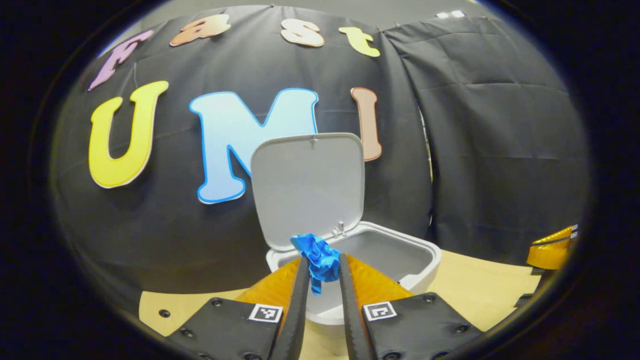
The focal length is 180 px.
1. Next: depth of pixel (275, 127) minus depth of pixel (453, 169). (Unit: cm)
roughly -9.4 cm
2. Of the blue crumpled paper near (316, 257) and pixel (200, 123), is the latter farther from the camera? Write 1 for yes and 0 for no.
1
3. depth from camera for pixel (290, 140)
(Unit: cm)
roughly 26.8 cm
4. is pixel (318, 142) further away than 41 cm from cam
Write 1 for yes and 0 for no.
0
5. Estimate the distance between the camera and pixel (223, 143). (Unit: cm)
roughly 40.8 cm
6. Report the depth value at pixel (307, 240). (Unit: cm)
roughly 14.9 cm
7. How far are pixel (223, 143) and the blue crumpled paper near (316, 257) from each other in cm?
roughly 40.8 cm
